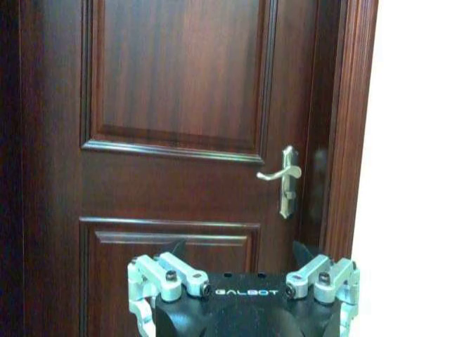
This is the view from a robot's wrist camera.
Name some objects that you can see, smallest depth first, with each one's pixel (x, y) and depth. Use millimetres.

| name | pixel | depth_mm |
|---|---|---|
| brown wooden door | [149, 125] | 544 |
| silver door handle | [290, 172] | 573 |

